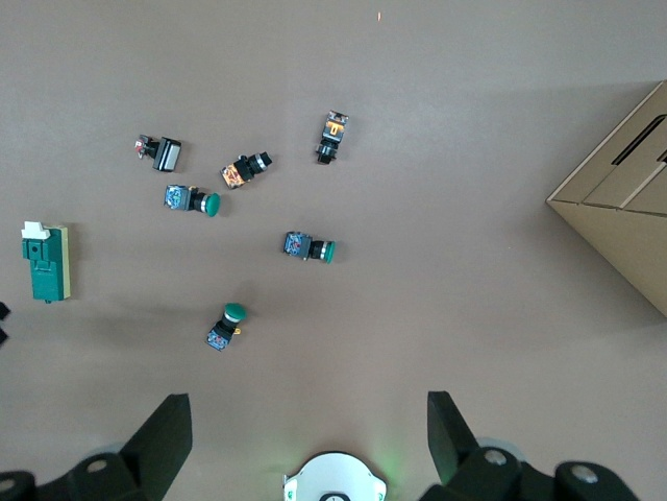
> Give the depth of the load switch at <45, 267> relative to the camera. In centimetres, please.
63.9 centimetres.
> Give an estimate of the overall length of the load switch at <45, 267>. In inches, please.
5.1 inches.
